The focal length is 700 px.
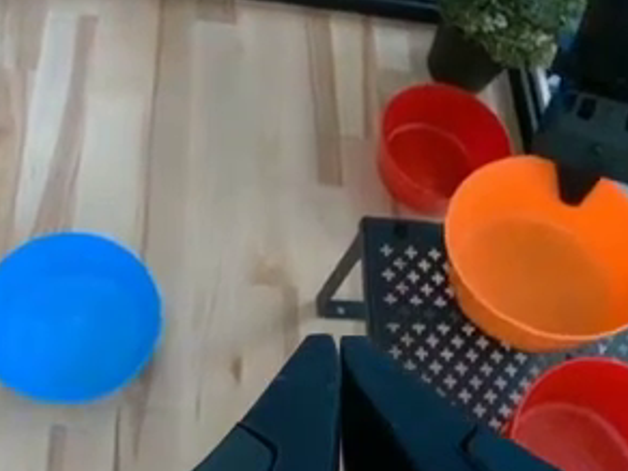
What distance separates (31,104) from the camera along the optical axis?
0.57 metres

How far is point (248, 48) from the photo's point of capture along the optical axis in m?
0.66

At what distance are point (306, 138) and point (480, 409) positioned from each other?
12.13 inches

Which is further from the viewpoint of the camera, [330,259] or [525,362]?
[330,259]

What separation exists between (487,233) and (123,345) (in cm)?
25.7

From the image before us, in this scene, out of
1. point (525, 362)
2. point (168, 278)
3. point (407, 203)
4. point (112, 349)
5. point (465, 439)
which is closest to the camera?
point (465, 439)

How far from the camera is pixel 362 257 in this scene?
1.430 ft

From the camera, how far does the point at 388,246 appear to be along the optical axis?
0.44 metres

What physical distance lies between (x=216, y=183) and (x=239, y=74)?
12.0cm

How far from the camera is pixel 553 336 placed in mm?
385

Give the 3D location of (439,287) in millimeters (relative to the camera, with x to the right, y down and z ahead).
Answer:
(76, 32, 431)

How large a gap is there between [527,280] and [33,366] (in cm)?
33.1

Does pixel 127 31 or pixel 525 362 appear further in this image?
pixel 127 31

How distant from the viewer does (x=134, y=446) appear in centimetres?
47.3

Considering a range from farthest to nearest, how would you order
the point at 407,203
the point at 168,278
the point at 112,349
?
the point at 407,203, the point at 168,278, the point at 112,349

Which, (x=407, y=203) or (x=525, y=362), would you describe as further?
(x=407, y=203)

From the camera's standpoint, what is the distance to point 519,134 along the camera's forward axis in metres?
0.69

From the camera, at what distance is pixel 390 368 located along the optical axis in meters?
0.09

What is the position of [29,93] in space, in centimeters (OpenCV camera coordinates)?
(-23.8, -11.8, 57.8)

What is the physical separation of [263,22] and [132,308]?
0.33 metres

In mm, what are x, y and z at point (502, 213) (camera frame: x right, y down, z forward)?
(115, -13, 434)

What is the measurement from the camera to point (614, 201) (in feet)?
1.37

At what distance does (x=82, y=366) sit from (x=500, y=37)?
400 mm
